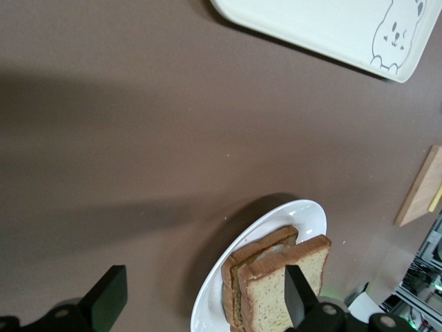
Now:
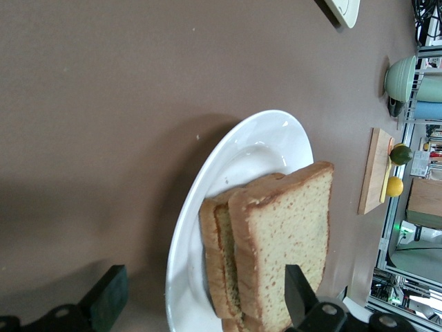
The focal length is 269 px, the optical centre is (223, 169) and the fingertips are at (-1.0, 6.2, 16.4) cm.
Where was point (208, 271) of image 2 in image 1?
[224, 297]
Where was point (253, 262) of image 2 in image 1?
[249, 308]
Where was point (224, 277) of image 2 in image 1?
[233, 304]
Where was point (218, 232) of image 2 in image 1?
[232, 280]
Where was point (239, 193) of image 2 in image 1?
[245, 267]
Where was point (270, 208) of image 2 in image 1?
[266, 278]
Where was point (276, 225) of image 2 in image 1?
[270, 286]
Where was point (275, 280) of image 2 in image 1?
[266, 315]
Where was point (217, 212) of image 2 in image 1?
[233, 269]
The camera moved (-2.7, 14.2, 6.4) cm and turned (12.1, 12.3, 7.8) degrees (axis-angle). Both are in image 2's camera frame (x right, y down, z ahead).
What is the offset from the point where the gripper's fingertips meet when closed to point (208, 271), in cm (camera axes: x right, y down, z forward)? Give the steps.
Match in image 1: (224, 297)
Lens distortion: small
Corrected for the turn = (224, 297) rotated by (-12.1, -12.3, -7.8) degrees = (186, 381)
Disparity in y = 381 − 271 = 110 px
Pixels from centre = 381 − 169 = 212 px
Depth = (focal length × move down − pixels from centre × move ahead) ÷ disparity = (269 × 14.2 − 212 × 6.4) ÷ 110 = (3819.8 − 1356.8) ÷ 110 = 2463 ÷ 110 = 22.4 cm
Right of the camera = (x − centre x) × depth ÷ focal length = (208 − 223) × 22.4 ÷ 269 = -1.2 cm
Down from the camera = (y − centre y) × depth ÷ focal length = (271 − 169) × 22.4 ÷ 269 = 8.5 cm
Offset = (right, down, depth) − fingertips = (-1.2, 8.5, 22.4) − (-1.0, 6.2, 16.4) = (-0.2, 2.3, 6.0) cm
If I closed now, would that point be between the fingertips? no
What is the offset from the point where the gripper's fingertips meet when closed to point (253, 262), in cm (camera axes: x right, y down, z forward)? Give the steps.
Match in image 1: (249, 308)
Lens distortion: small
Corrected for the turn = (249, 308) rotated by (-12.1, -12.3, -7.8) degrees = (216, 387)
Disparity in y = 387 − 262 = 125 px
Pixels from centre = 387 − 169 = 218 px
Depth = (focal length × move down − pixels from centre × move ahead) ÷ disparity = (269 × 14.2 − 218 × 6.4) ÷ 125 = (3819.8 − 1395.2) ÷ 125 = 2424.6 ÷ 125 = 19.4 cm
Right of the camera = (x − centre x) × depth ÷ focal length = (253 − 223) × 19.4 ÷ 269 = 2.2 cm
Down from the camera = (y − centre y) × depth ÷ focal length = (262 − 169) × 19.4 ÷ 269 = 6.7 cm
Offset = (right, down, depth) − fingertips = (2.2, 6.7, 19.4) − (-1.0, 6.2, 16.4) = (3.2, 0.5, 3.0) cm
If I closed now, would that point be between the fingertips? no
